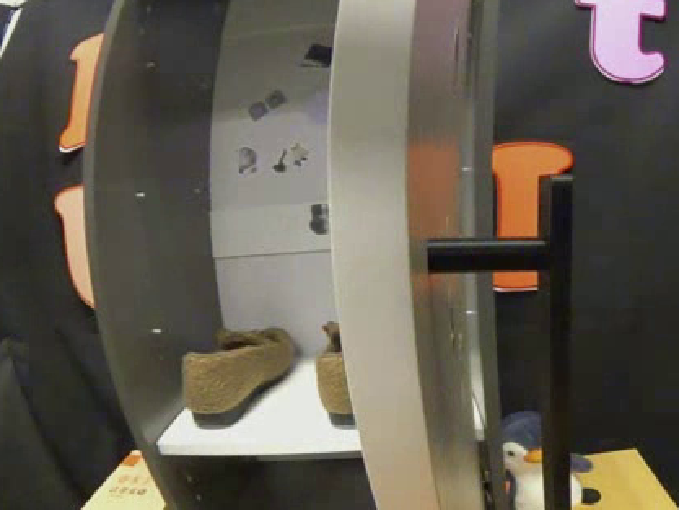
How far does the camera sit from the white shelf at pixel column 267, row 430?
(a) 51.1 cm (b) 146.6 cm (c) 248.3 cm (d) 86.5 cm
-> a
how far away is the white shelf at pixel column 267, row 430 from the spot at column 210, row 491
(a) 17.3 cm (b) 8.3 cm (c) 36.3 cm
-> a
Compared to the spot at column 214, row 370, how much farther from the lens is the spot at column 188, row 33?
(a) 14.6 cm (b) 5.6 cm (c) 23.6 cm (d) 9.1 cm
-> d
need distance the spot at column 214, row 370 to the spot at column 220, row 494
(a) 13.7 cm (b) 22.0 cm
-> b
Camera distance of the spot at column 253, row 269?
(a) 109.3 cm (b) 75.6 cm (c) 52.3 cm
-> b
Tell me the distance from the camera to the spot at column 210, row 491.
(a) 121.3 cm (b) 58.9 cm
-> b
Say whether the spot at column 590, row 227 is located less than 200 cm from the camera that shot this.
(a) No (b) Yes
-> b
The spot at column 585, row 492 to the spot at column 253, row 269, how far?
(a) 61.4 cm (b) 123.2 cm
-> a
